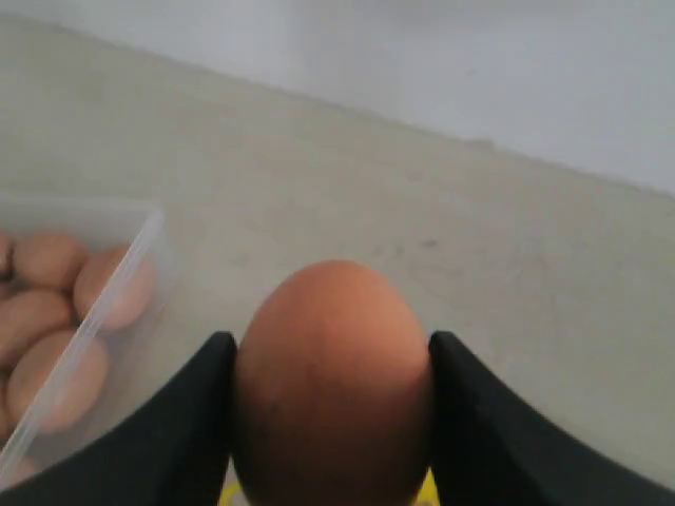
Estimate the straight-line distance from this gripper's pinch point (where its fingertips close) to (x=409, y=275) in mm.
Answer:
221

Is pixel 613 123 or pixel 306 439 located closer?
pixel 306 439

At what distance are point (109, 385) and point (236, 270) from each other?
107 millimetres

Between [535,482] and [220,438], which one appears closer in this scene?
[535,482]

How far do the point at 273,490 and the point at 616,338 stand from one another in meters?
0.254

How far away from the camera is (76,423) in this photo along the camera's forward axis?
26.5 cm

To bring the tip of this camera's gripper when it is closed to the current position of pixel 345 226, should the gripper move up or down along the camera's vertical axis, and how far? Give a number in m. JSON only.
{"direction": "up", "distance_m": 0.036}

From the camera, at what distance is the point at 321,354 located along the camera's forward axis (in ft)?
0.306

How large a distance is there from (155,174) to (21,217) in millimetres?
126

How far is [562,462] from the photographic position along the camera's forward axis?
0.071 metres

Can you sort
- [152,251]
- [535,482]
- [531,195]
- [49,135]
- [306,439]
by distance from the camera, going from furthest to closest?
[49,135], [531,195], [152,251], [306,439], [535,482]

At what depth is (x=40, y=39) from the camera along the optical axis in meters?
0.712

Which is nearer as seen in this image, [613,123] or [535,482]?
[535,482]

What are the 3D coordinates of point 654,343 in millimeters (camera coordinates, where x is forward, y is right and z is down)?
(281, 170, 59)

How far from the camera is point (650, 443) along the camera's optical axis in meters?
0.244

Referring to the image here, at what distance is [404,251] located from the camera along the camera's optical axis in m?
0.352

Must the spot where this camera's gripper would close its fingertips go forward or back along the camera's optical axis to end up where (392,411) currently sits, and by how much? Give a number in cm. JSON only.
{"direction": "back", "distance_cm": 2.8}

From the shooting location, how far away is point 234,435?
0.329 ft

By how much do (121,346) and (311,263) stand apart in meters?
0.128

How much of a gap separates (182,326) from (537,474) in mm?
291

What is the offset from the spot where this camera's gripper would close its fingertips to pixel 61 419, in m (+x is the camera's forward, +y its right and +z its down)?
(0.130, -0.130, 0.057)

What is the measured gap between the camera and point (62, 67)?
63.5 cm

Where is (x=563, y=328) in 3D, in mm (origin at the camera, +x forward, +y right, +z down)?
(294, 128, 54)

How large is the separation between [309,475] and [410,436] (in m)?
0.019

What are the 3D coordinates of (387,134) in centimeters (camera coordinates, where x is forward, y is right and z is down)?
(45.3, 4.5, -8.5)

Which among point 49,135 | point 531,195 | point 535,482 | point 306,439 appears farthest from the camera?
point 49,135

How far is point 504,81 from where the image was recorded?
1.242 ft
